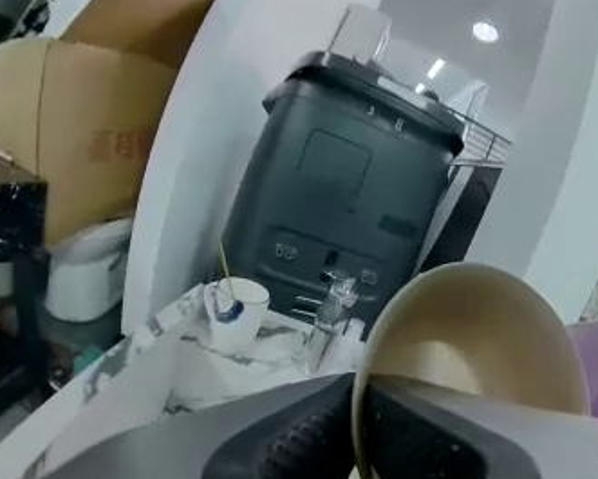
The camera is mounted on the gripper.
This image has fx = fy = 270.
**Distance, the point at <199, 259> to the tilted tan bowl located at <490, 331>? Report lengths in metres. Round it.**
0.99

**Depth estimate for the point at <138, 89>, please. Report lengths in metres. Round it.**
0.68

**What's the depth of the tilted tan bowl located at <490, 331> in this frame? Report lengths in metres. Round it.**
0.11

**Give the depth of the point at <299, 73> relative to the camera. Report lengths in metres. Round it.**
0.62

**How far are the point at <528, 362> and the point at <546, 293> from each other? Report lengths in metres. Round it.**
0.45

